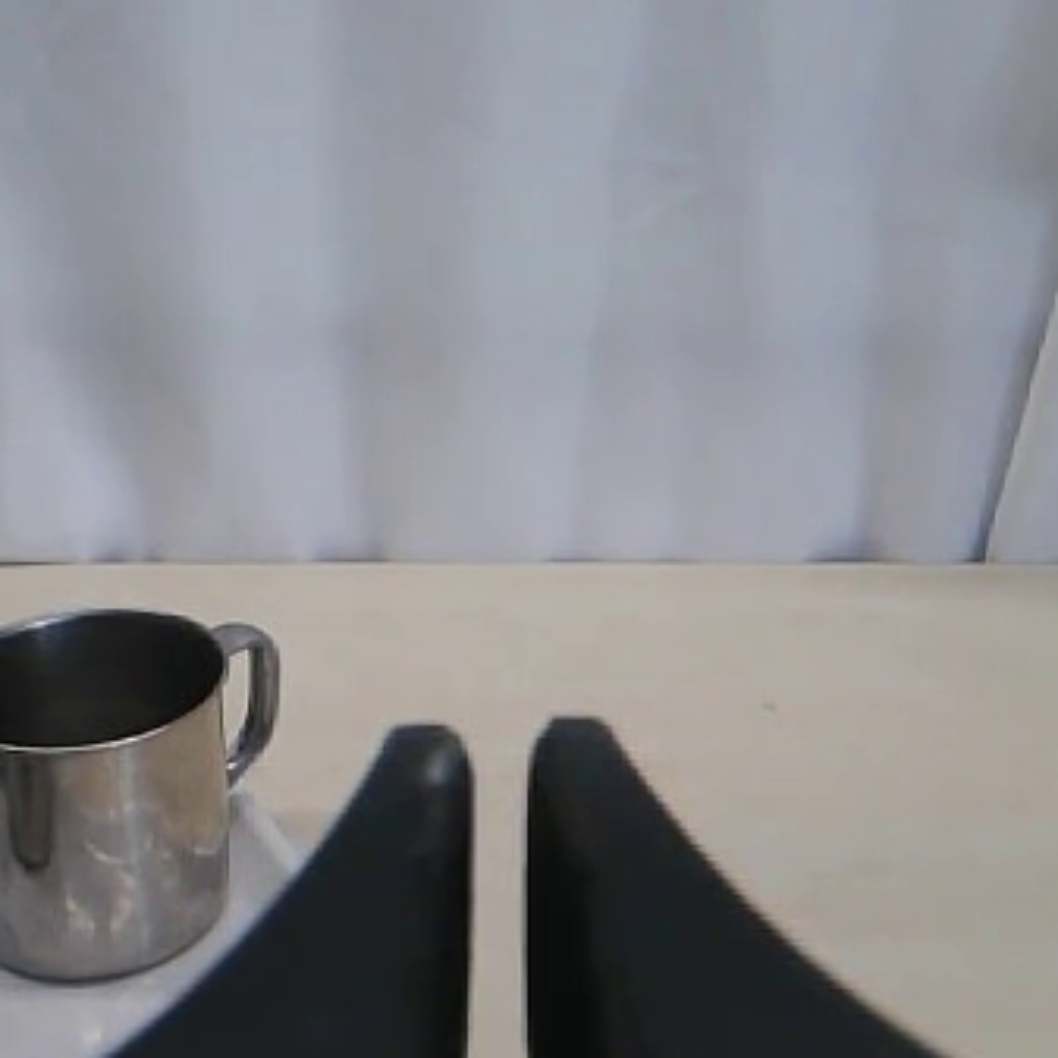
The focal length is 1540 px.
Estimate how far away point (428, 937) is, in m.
0.083
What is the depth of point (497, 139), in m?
0.654
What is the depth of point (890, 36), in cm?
65.0
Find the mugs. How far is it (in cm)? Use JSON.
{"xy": [92, 795], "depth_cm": 41.8}
